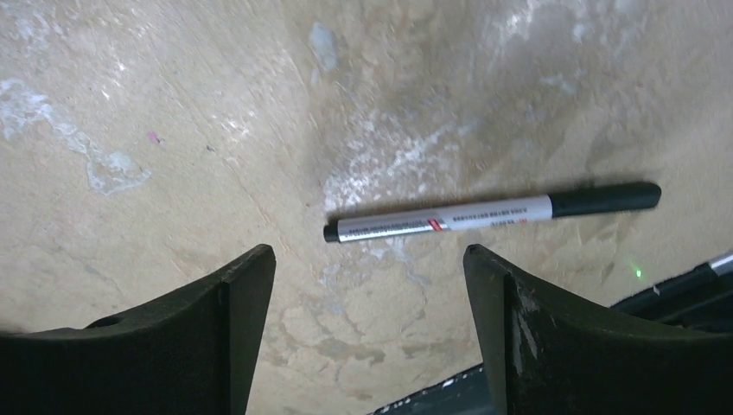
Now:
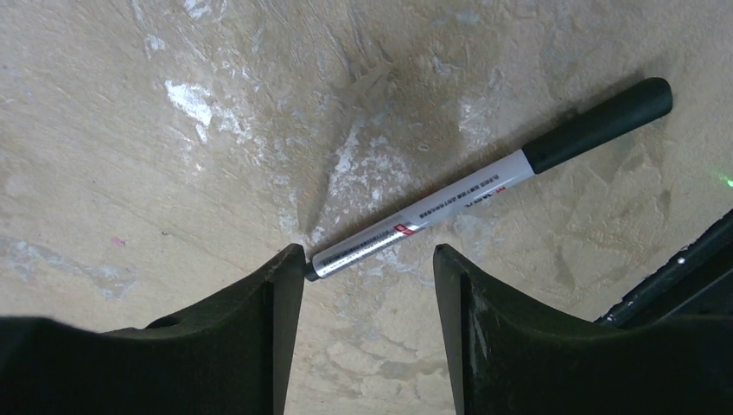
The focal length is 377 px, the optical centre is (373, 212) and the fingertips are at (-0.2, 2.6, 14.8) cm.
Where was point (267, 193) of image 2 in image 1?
[334, 151]
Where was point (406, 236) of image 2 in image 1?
[431, 231]
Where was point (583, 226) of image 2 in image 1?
[548, 270]
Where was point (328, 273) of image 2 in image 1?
[347, 240]
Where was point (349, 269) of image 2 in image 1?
[357, 243]
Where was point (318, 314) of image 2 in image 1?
[301, 275]
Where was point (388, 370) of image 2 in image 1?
[327, 346]
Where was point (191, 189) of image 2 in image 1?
[267, 119]
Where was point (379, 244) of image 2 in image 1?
[407, 230]
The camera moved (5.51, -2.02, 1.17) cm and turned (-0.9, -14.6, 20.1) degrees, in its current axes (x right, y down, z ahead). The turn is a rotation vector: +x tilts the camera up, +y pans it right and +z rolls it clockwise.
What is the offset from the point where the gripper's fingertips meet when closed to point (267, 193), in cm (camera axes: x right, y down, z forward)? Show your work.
Match in image 1: (334, 151)
Lens distortion: small
Corrected for the turn = (334, 151) rotated by (0.9, 14.6, -20.1) degrees = (409, 145)
Parallax in x = 409 - 267 = 142 px
Pixels from centre = 409 - 373 = 36 px
Depth = (focal length * move right - pixels from centre * move ahead) / parallax = (377 * 5.51 - 36 * 1.17) / 142 = (2077.27 - 42.12) / 142 = 2035.15 / 142 = 14.3 cm
Right of the camera = (x - centre x) * depth / focal length = (267 - 373) * 14.3 / 377 = -4.0 cm
Down from the camera = (y - centre y) * depth / focal length = (193 - 212) * 14.3 / 377 = -0.7 cm
Offset = (right, down, depth) - fingertips = (-4.0, -0.7, 14.3) - (-0.2, 2.6, 14.8) = (-3.8, -3.3, -0.5) cm
Is that point where the fingertips would close? no
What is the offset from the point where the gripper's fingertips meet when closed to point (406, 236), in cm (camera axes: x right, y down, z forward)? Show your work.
Match in image 1: (431, 231)
Lens distortion: small
Corrected for the turn = (431, 231) rotated by (0.9, 14.6, -20.1) degrees = (536, 186)
Parallax in x = 536 - 406 = 130 px
Pixels from centre = 536 - 373 = 163 px
Depth = (focal length * move right - pixels from centre * move ahead) / parallax = (377 * 5.51 - 163 * 1.17) / 130 = (2077.27 - 190.71) / 130 = 1886.56 / 130 = 14.5 cm
Right of the camera = (x - centre x) * depth / focal length = (406 - 373) * 14.5 / 377 = 1.3 cm
Down from the camera = (y - centre y) * depth / focal length = (236 - 212) * 14.5 / 377 = 0.9 cm
Offset = (right, down, depth) - fingertips = (1.3, 0.9, 14.5) - (-0.2, 2.6, 14.8) = (1.5, -1.7, -0.3) cm
Is that point where the fingertips would close? maybe
